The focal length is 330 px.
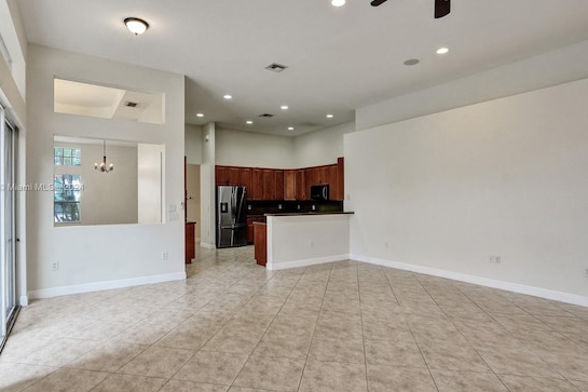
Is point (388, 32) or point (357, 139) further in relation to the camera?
point (357, 139)

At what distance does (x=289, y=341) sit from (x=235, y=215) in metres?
6.17

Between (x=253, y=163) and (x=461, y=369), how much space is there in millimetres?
8012

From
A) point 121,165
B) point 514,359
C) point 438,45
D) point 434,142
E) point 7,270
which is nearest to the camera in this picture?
point 514,359

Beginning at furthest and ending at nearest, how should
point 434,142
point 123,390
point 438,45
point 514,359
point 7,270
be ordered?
1. point 434,142
2. point 438,45
3. point 7,270
4. point 514,359
5. point 123,390

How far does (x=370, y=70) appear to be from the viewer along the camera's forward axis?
5215 mm

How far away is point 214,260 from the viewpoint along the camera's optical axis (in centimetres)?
708

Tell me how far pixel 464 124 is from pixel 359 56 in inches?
81.0

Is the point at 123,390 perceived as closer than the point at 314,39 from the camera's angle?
Yes

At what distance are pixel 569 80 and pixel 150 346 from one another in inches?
233

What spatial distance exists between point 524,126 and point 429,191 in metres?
1.70

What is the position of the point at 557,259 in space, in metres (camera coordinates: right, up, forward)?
(3.44, -0.83, 4.36)

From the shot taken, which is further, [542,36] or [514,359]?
[542,36]

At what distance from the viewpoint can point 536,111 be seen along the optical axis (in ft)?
14.7

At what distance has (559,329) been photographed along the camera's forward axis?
337cm

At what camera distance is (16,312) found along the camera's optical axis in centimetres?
384

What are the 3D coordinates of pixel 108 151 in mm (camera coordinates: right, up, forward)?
(-4540, 1091, 7999)

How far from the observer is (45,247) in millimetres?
4358

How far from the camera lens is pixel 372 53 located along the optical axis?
460cm

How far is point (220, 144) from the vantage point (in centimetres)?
930

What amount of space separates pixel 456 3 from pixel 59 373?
4.93 metres

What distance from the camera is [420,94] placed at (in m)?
6.15

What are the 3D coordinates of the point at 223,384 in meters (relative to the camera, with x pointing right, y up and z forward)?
(-0.50, -1.35, 2.39)
